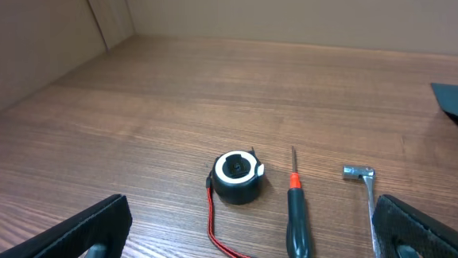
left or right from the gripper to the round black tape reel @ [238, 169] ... left
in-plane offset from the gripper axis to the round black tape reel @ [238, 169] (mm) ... left 16, then down 97
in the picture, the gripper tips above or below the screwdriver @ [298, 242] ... above
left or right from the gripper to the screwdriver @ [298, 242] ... right
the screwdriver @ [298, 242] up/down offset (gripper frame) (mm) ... down 123
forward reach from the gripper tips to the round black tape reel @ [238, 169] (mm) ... 147
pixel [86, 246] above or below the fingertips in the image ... below
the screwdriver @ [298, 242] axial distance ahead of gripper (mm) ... 80
